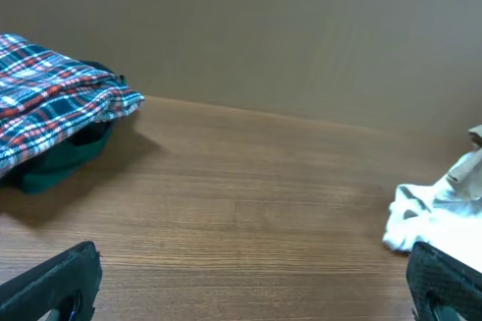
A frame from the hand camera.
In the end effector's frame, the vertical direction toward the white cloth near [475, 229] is down.
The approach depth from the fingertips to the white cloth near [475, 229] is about 24 centimeters.
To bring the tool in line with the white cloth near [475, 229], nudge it right.
